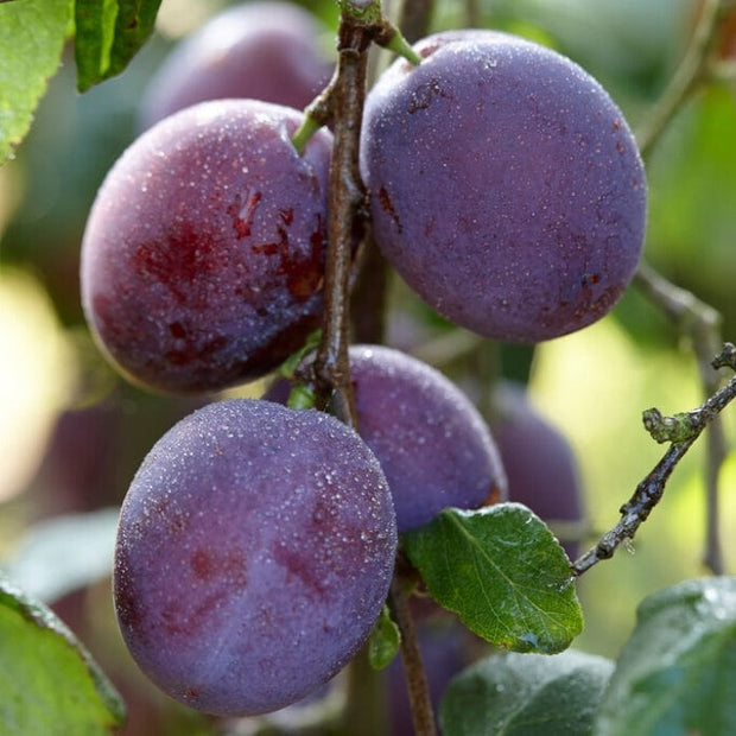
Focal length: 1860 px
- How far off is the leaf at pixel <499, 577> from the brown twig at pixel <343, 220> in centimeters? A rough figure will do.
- Estimated: 7 centimetres.
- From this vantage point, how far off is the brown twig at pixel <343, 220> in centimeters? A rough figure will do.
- Looks like 32 centimetres.
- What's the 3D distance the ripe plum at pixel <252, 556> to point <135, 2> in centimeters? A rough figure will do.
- Close to 10 centimetres.
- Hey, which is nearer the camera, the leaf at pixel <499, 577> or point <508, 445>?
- It looks like the leaf at pixel <499, 577> is nearer.
